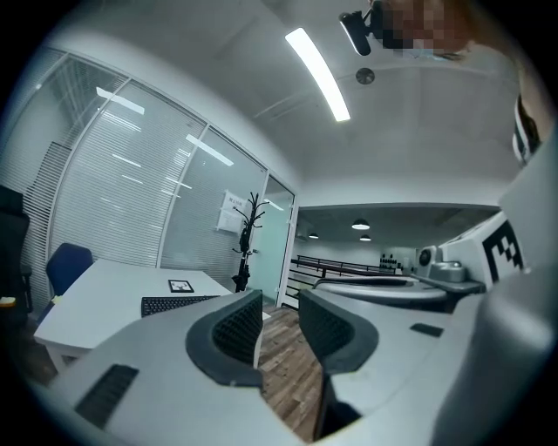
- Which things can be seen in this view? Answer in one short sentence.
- In view are a white table, a black keyboard, a blue chair, a black coat rack, glass partitions with blinds, ceiling lights and a gripper's two fingers.
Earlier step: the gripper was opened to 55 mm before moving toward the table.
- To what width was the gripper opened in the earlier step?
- 55 mm
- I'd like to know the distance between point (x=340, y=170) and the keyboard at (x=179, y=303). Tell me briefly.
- Point (x=340, y=170) and the keyboard at (x=179, y=303) sit about 2.89 m from each other.
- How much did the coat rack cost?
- The photo can't show what the coat rack cost, so I can't tell.
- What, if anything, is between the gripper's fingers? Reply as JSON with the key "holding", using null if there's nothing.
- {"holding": null}
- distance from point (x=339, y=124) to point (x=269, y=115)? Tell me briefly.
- distance from point (x=339, y=124) to point (x=269, y=115) is roughly 1.36 m
